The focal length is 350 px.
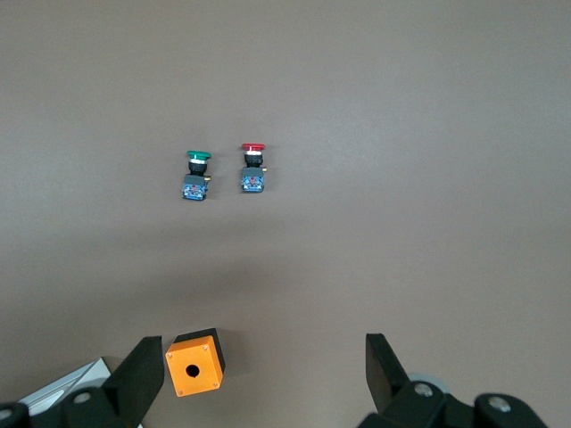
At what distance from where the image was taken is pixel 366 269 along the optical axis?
603 millimetres

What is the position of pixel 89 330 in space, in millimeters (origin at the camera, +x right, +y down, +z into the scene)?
(-355, 206, 613)

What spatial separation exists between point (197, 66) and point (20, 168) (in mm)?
347

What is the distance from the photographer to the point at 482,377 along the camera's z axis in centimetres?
62.7

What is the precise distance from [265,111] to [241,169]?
10.4 cm

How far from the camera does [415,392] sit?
0.103 m

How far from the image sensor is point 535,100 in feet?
1.864

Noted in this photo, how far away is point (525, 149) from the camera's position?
57.8cm

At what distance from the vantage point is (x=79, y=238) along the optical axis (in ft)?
1.946

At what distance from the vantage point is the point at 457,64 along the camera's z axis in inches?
22.09

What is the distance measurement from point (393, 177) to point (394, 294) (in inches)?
8.08

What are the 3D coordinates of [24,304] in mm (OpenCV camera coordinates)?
(-466, 158, 606)

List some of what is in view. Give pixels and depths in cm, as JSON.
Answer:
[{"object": "small orange box", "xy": [194, 362], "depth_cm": 55.6}]

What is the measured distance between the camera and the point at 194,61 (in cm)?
55.9

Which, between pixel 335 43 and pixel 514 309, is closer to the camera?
pixel 335 43

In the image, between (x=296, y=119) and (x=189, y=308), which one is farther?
(x=189, y=308)

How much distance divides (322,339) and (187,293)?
0.253 meters
